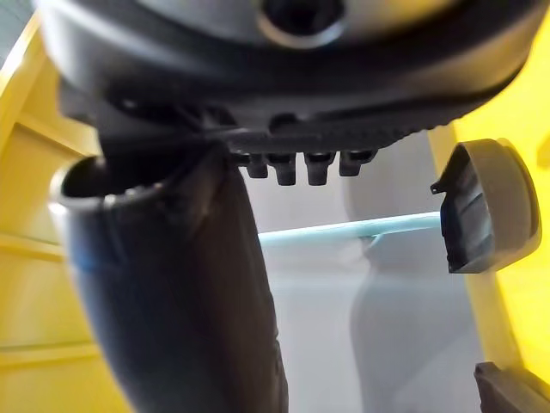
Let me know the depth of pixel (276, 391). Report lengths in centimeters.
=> 7.5 cm
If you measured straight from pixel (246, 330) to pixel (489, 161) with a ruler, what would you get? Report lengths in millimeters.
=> 87 mm
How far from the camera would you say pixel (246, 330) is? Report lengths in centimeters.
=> 6.3 cm
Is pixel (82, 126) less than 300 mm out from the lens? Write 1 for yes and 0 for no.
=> 1
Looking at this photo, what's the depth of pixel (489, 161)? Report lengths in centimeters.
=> 8.0 cm
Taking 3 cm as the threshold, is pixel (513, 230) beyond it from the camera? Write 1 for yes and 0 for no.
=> 1
